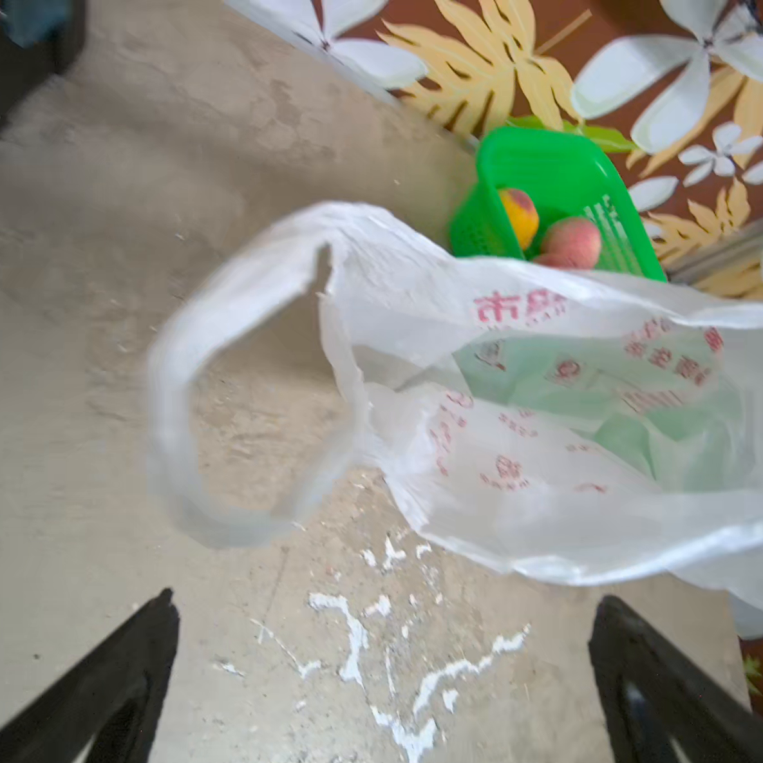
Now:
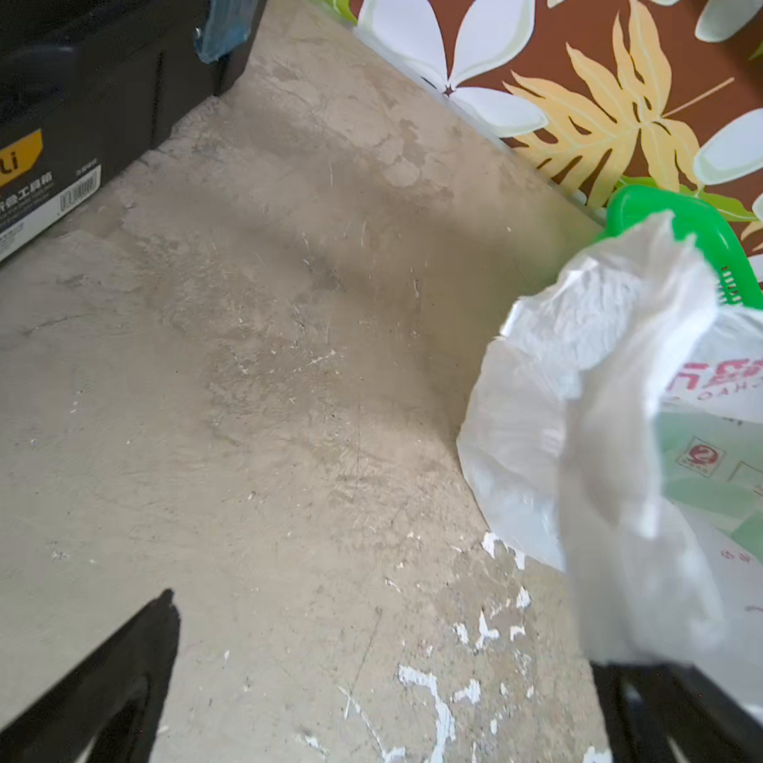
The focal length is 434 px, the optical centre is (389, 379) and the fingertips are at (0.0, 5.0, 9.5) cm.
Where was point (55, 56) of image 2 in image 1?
out of view
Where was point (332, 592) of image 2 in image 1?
[236, 539]
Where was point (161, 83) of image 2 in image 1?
out of view
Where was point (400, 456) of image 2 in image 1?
[295, 410]
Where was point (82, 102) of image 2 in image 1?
out of view
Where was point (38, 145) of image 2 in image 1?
out of view
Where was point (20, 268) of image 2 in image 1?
out of view
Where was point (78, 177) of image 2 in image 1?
out of view
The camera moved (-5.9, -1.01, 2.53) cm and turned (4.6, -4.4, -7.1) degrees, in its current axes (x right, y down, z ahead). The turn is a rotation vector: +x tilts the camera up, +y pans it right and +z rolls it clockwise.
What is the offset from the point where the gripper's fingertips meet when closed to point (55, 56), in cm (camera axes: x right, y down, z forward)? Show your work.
In image 1: out of view, so can't triangulate
Depth by eye ≈ 15.7 cm
Right of the camera ≈ -12.1 cm
Down from the camera ≈ -11.0 cm
From the fingertips = (right, down, depth) - fingertips = (-12.1, -11.0, 15.7) - (0.0, 5.0, 9.5) = (-12.1, -16.0, 6.2) cm
Between the fingers? no
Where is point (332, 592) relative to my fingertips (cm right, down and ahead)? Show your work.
In image 1: (236, 539)
Lens distortion: small
Without the rotation = (236, 539) rotated by (-4.6, 4.4, 7.1) degrees = (248, 557)
Parallax in x = 248 - 332 = -84 px
Pixels from centre = 248 - 389 = -141 px
Depth = (focal length * move right - pixels from centre * move ahead) / parallax = (434 * (-5.9) - (-141) * 2.53) / (-84) = (-2560.6 - (-356.73)) / (-84) = -2203.87 / (-84) = 26.2 cm
Right of the camera ≈ -3.4 cm
Down from the camera ≈ 12.1 cm
From the fingertips = (right, down, depth) - fingertips = (-3.4, 12.1, 26.2) - (0.0, 5.0, 9.5) = (-3.4, 7.1, 16.7) cm
Between the fingers? no
